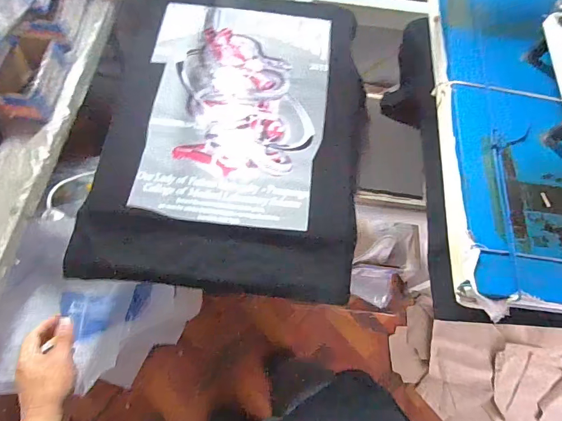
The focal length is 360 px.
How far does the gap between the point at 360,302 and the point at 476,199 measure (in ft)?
3.56

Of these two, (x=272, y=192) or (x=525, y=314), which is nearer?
(x=525, y=314)

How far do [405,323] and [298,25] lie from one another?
117.2 centimetres

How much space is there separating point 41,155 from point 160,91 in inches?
12.32

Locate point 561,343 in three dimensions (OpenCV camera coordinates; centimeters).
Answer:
(102.6, 48.6, 137.5)

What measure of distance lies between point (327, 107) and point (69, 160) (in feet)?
1.96

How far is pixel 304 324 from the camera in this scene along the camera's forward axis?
1.50 metres

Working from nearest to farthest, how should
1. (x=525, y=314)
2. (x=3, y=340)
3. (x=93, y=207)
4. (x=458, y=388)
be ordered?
(x=525, y=314), (x=93, y=207), (x=3, y=340), (x=458, y=388)

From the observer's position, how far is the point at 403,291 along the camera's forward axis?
4.829 ft

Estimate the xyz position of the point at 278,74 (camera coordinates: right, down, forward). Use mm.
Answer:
(-5, -263, 696)

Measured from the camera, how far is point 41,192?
750 millimetres

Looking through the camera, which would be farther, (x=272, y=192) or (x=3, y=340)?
(x=3, y=340)

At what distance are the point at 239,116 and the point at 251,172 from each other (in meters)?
0.12

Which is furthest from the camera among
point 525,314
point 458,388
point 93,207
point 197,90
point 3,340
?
point 458,388

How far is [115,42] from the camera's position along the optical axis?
96.3 centimetres

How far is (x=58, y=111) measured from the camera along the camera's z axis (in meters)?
0.79

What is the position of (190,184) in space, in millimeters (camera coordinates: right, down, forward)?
(-148, -43, 593)

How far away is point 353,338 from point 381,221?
511 millimetres

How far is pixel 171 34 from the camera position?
0.71 meters

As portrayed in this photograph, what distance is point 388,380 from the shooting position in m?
1.42

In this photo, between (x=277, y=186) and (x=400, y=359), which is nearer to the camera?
(x=277, y=186)

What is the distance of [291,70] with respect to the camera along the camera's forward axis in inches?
27.43

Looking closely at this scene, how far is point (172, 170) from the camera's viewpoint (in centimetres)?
60.2
